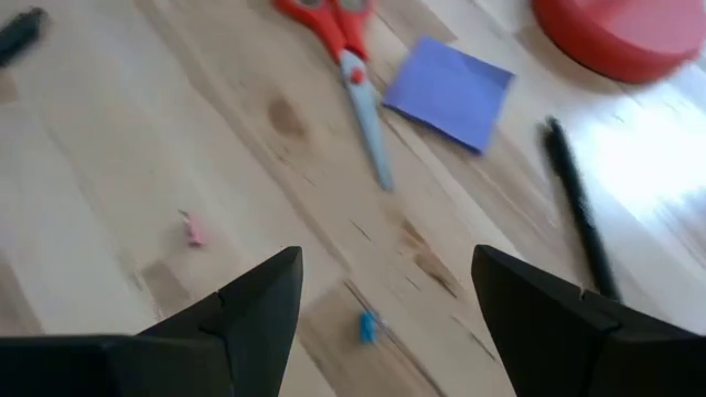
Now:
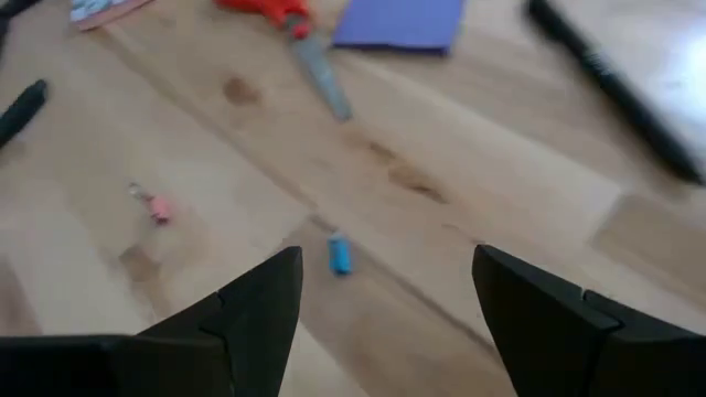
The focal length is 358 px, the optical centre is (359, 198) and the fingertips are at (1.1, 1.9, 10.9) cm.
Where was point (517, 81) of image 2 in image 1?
[527, 202]
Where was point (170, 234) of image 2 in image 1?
[202, 260]
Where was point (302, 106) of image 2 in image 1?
[350, 161]
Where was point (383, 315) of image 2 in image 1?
[394, 386]
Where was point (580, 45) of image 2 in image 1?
[577, 192]
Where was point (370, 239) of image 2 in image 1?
[393, 316]
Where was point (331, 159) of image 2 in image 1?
[369, 227]
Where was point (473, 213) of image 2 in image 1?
[474, 311]
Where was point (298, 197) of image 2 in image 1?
[334, 256]
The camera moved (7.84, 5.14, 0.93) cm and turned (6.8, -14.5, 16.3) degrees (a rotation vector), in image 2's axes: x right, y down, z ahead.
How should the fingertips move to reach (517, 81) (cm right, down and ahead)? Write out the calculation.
Match in image 1: (527, 202)
Lens distortion: small
Without the rotation = (527, 202) rotated by (-6.8, 14.5, -16.3) degrees = (654, 179)
Shift in x = 654 - 517 = 137 px
Pixels from centre = 654 - 359 = 295 px
Depth = (focal length * move right - pixels from centre * move ahead) / shift = (358 * 7.84 - 295 * 0.93) / 137 = (2806.72 - 274.35) / 137 = 2532.37 / 137 = 18.5 cm
Right of the camera = (x - centre x) * depth / focal length = (517 - 359) * 18.5 / 358 = 8.2 cm
Down from the camera = (y - centre y) * depth / focal length = (81 - 198) * 18.5 / 358 = -6.0 cm
From the fingertips = (right, down, depth) - fingertips = (8.2, -6.0, 18.5) - (1.1, 1.9, 10.9) = (7.1, -7.9, 7.6) cm
Between the fingers? no
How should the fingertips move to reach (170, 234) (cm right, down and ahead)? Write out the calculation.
Match in image 1: (202, 260)
Lens distortion: small
Without the rotation = (202, 260) rotated by (-6.8, 14.5, -16.3) degrees = (325, 327)
Shift in x = 325 - 170 = 155 px
Pixels from centre = 325 - 359 = -34 px
Depth = (focal length * move right - pixels from centre * move ahead) / shift = (358 * 7.84 - (-34) * 0.93) / 155 = (2806.72 - (-31.62)) / 155 = 2838.34 / 155 = 18.3 cm
Right of the camera = (x - centre x) * depth / focal length = (170 - 359) * 18.3 / 358 = -9.7 cm
Down from the camera = (y - centre y) * depth / focal length = (234 - 198) * 18.3 / 358 = 1.8 cm
From the fingertips = (right, down, depth) - fingertips = (-9.7, 1.8, 18.3) - (1.1, 1.9, 10.9) = (-10.8, -0.1, 7.4) cm
Between the fingers? no
